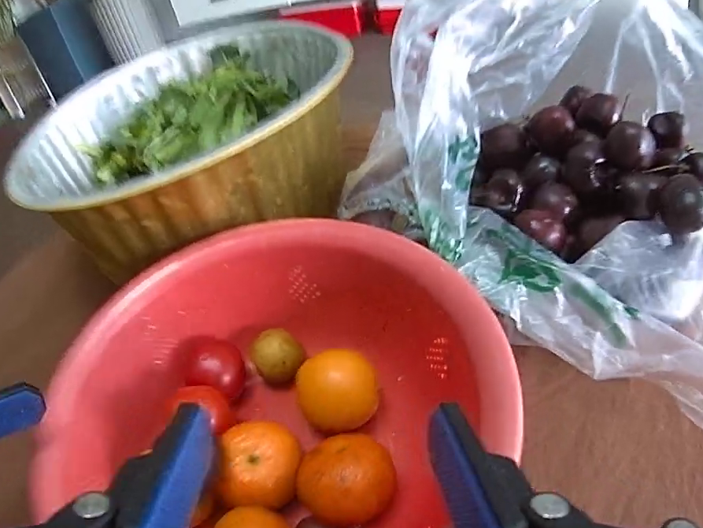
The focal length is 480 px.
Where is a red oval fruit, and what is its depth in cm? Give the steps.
Location: (218, 363)
Opposite edges: (190, 356), (245, 377)
Size in pixels = √((245 - 190)² + (377 - 356)²) = 59 px
Actual size ≈ 2.9 cm
Depth = focal length · actual size / size in pixels = 480 · 2.9 / 59 = 23.6 cm
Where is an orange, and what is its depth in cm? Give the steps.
Location: (336, 384)
Opposite edges: (298, 398), (377, 383)
Size in pixels = √((377 - 298)² + (398 - 383)²) = 80 px
Actual size ≈ 3.4 cm
Depth = focal length · actual size / size in pixels = 480 · 3.4 / 80 = 20.4 cm
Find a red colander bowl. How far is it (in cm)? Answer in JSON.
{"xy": [340, 285], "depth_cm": 22.9}
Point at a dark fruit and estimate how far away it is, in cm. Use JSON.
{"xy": [629, 143], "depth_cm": 20.9}
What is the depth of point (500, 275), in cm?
19.7
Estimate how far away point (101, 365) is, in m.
0.210
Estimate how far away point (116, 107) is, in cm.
37.3
